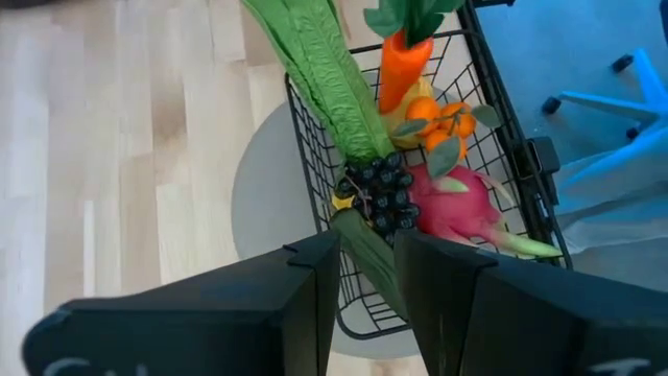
Prompt: Please estimate how far the basket near column 499, row 155 lies ahead of the gripper tips along its pointing axis. (Unit: centimetres) Just the number.
Response: 36.6

Prompt: Sideways adjustment for the basket near column 499, row 155 in centimetres?
Response: right by 21.7

